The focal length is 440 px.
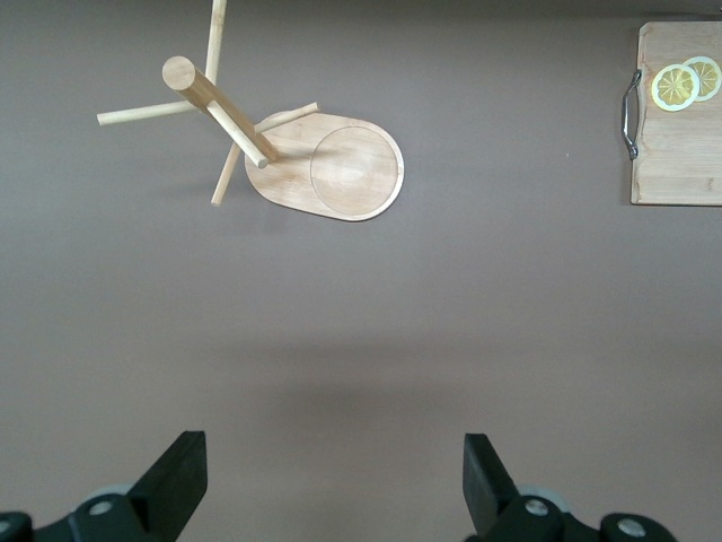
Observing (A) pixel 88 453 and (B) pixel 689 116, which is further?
(A) pixel 88 453

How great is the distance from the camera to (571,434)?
2.061 ft

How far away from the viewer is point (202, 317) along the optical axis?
626 millimetres

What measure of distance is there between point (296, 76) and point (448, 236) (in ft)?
1.000

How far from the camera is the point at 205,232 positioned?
2.025 feet

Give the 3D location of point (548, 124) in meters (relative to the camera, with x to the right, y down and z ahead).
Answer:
(0.253, -0.208, 0.598)

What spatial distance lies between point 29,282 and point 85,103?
0.268m

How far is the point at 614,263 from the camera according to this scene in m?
0.610

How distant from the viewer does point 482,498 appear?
0.125m

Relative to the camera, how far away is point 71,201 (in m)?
0.616

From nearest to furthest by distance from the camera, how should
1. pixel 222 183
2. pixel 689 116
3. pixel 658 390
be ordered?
pixel 222 183, pixel 689 116, pixel 658 390

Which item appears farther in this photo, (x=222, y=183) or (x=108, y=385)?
(x=108, y=385)

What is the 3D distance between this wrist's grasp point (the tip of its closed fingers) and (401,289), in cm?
46.0

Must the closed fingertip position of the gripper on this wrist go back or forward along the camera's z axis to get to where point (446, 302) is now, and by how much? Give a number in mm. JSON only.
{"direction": "forward", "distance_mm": 454}

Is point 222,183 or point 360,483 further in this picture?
point 360,483

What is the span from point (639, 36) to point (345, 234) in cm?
47.6

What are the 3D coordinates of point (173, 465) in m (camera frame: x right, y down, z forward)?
(-0.055, 0.055, 0.125)

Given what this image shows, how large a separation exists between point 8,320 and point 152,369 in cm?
22.1

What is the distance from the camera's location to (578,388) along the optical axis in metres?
0.623

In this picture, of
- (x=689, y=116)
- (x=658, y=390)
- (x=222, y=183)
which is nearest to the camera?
(x=222, y=183)

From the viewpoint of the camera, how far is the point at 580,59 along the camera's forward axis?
0.591 m

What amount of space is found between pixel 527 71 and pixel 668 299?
0.375m

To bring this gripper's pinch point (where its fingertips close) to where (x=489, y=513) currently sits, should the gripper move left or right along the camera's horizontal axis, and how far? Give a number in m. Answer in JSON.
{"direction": "right", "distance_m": 0.044}

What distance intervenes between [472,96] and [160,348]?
1.856ft

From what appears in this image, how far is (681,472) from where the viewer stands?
629mm

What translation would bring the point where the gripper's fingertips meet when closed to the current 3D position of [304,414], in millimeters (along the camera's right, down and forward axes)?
(-77, 140, 469)

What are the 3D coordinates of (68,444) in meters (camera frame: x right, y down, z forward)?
(-0.439, 0.250, 0.642)
